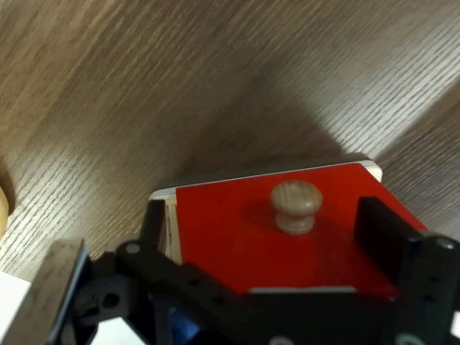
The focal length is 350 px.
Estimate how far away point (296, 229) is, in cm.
16.2
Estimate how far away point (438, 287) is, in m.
0.09
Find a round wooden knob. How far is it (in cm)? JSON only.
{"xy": [295, 204], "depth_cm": 15.5}
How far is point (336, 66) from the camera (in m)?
0.19
